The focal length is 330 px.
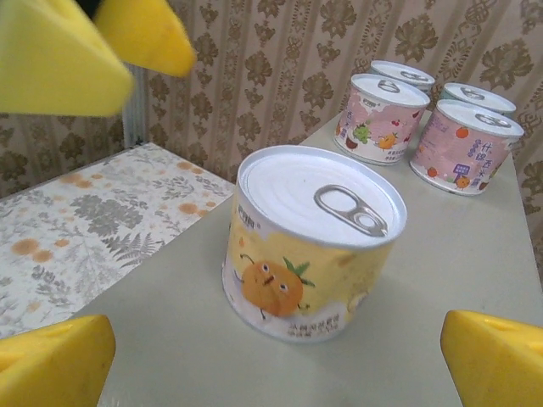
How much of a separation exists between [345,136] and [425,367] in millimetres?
217

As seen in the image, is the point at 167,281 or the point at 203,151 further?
the point at 203,151

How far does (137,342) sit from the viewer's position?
0.14m

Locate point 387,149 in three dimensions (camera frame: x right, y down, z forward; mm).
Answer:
(105, -50, 306)

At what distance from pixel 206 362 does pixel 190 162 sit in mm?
845

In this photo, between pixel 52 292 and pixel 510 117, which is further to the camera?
pixel 52 292

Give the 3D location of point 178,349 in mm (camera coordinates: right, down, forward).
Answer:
(-40, 61, 138)

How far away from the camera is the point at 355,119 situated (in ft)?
0.99

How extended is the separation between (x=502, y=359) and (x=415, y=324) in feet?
0.36

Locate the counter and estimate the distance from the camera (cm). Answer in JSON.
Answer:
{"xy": [484, 254], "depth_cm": 23.5}

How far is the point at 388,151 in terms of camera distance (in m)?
0.31

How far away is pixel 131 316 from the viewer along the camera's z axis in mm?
146

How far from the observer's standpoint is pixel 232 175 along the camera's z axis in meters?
0.88

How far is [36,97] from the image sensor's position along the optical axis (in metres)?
0.09

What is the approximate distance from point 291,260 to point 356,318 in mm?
69

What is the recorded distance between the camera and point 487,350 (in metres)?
0.07

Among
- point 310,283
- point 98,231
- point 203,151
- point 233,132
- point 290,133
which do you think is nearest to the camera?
point 310,283

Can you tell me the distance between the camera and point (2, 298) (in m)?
0.50
